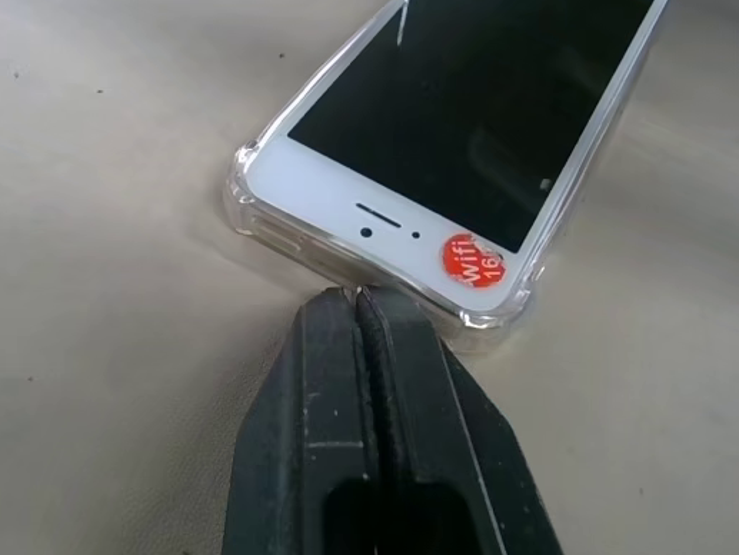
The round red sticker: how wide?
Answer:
1.2 centimetres
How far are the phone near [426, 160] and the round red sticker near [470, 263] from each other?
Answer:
2.4 centimetres
